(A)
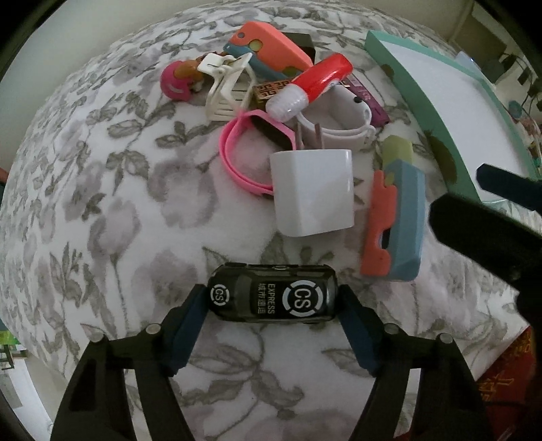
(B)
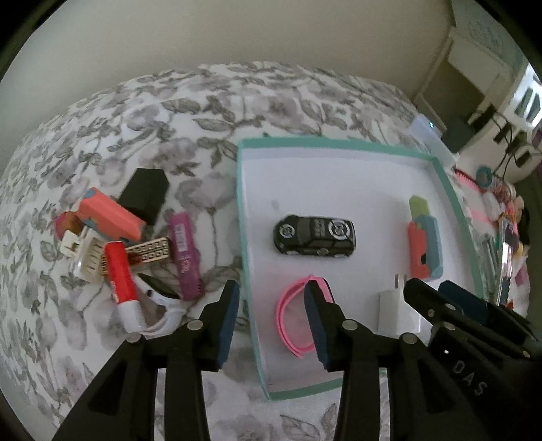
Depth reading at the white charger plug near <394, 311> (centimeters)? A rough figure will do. 15
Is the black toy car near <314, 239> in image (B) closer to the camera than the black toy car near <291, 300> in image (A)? no
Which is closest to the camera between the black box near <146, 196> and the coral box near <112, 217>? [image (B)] coral box
